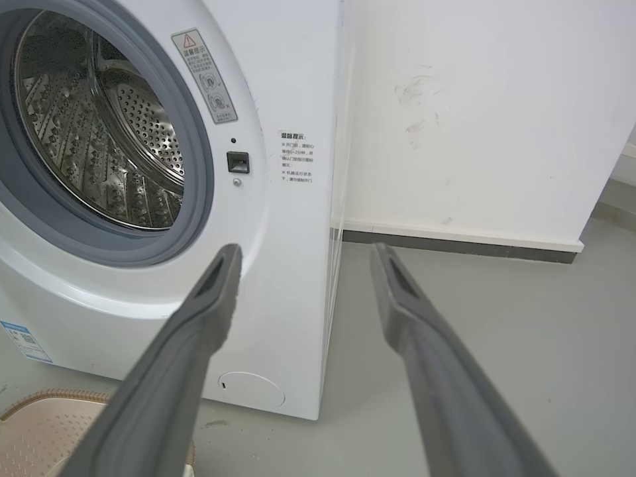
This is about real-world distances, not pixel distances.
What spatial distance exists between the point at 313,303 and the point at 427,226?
0.68m

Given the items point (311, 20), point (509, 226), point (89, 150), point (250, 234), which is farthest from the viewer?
point (509, 226)

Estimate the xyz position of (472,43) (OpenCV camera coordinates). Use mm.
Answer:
(337, -428, 717)

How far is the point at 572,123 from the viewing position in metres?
0.77

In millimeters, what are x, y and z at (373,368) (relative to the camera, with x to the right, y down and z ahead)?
(115, 269, 688)

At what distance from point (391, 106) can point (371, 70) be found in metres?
0.10

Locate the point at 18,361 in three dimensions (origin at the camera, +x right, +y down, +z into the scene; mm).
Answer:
(-647, 267, 652)

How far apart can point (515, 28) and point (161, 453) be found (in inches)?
35.82

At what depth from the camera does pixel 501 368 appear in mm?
692

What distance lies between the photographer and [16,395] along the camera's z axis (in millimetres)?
592

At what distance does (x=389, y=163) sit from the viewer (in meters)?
0.90

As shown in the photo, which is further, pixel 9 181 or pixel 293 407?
pixel 293 407

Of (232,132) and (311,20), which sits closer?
(311,20)

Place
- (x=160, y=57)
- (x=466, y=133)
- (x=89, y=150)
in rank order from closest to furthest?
(x=160, y=57), (x=89, y=150), (x=466, y=133)

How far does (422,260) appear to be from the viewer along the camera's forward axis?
38.94 inches

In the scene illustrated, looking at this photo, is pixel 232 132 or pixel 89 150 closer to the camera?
pixel 232 132

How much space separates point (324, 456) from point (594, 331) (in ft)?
2.25

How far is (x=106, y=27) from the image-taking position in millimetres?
273

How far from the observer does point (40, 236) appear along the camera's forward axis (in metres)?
0.44

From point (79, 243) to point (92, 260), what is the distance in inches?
1.17

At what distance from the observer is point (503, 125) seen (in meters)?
0.80

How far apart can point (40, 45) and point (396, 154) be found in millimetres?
764

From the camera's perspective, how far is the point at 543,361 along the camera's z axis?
70.5cm
